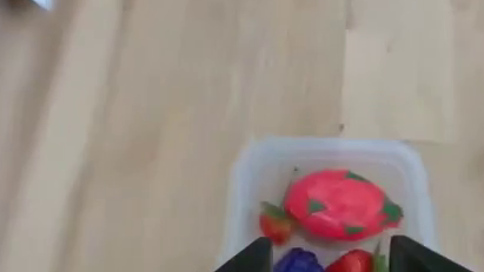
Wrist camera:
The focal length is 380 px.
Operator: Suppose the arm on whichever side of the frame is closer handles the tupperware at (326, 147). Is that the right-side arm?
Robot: yes
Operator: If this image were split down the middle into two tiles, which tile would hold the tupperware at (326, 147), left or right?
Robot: right
